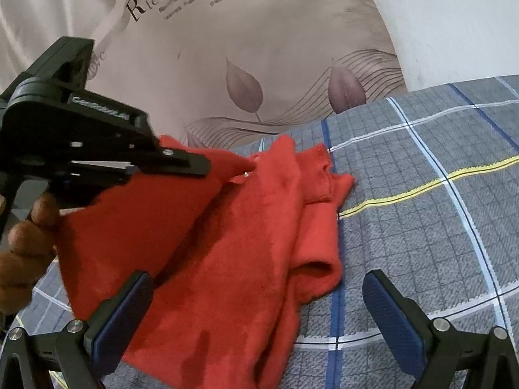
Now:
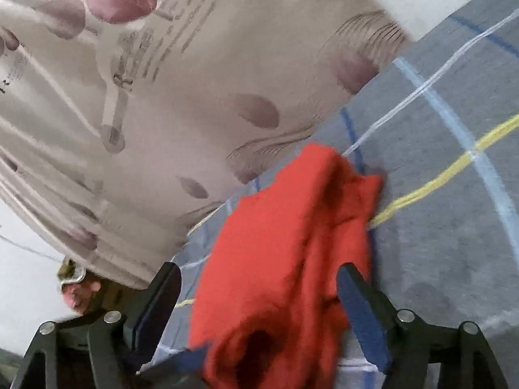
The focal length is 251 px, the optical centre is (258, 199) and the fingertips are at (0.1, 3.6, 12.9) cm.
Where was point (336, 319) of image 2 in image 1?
[299, 293]
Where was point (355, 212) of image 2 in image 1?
[324, 202]
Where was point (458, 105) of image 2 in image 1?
[436, 146]
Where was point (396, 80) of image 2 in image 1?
[386, 112]
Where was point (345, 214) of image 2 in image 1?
[315, 201]
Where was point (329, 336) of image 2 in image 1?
[291, 310]
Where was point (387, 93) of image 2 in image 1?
[373, 119]
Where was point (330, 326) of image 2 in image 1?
[293, 300]
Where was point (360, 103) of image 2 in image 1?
[344, 119]
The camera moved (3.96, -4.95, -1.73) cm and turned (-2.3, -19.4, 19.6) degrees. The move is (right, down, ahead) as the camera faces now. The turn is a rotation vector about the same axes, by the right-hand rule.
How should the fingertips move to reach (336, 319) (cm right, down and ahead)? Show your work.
In image 1: (299, 293)
Lens distortion: significant, but it mostly cancels in the depth
Corrected for the turn = (299, 293) rotated by (2.3, 19.4, -19.6) degrees = (426, 257)
Parallax in x = 426 − 336 = 90 px
Pixels from centre = 426 − 258 = 168 px
Depth = (focal length × move right − pixels from centre × move ahead) / parallax = (251 × 3.96 − 168 × (-1.73)) / 90 = (993.96 − (-290.64)) / 90 = 1284.6 / 90 = 14.3 cm
Right of the camera ≈ 5.1 cm
Down from the camera ≈ 7.9 cm
Offset = (right, down, depth) − fingertips = (5.1, 7.9, 14.3) − (0.1, 3.6, 12.9) = (5.0, 4.3, 1.4) cm
Between the fingers? no
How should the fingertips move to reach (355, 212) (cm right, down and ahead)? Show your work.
In image 1: (324, 202)
Lens distortion: small
Corrected for the turn = (324, 202) rotated by (2.3, 19.4, -19.6) degrees = (421, 149)
Parallax in x = 421 − 355 = 66 px
Pixels from centre = 421 − 258 = 163 px
Depth = (focal length × move right − pixels from centre × move ahead) / parallax = (251 × 3.96 − 163 × (-1.73)) / 66 = (993.96 − (-281.99)) / 66 = 1275.95 / 66 = 19.3 cm
Right of the camera ≈ 7.9 cm
Down from the camera ≈ 1.1 cm
Offset = (right, down, depth) − fingertips = (7.9, 1.1, 19.3) − (0.1, 3.6, 12.9) = (7.8, -2.5, 6.4) cm
Between the fingers? no
